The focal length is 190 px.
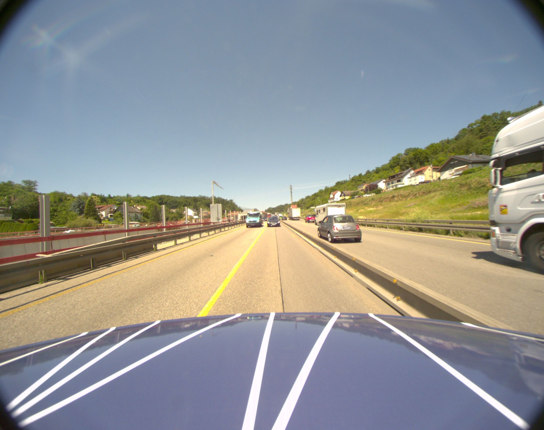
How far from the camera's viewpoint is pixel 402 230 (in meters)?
14.7

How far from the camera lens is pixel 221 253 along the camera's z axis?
882cm

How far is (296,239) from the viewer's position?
12966 mm

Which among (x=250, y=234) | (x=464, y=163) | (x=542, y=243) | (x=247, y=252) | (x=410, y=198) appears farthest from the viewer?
(x=464, y=163)

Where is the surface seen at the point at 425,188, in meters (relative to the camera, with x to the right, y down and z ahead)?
(43.83, -8.39, 55.06)

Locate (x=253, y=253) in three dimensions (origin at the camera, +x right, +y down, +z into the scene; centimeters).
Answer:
(-87, 163, 855)

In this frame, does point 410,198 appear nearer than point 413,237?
No

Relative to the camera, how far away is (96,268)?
659 cm

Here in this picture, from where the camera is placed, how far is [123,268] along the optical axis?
676 cm

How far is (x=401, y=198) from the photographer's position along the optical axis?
199 ft

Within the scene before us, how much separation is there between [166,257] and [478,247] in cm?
1338

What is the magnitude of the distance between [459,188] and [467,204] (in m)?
15.1

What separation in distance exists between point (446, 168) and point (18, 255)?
107m

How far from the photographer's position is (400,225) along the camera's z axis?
48.6 ft

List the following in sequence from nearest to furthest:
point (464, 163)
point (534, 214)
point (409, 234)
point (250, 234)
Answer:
point (534, 214) → point (409, 234) → point (250, 234) → point (464, 163)

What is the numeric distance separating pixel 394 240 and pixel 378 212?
117ft

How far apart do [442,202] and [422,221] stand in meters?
26.9

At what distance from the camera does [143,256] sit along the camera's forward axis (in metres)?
8.86

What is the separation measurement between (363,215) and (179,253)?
42.1 m

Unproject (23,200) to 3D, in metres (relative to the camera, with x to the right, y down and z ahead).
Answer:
(-97.61, -6.60, 74.74)

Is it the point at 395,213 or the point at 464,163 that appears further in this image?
the point at 464,163

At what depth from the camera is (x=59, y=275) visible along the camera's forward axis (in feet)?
18.2

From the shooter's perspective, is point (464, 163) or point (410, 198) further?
point (464, 163)
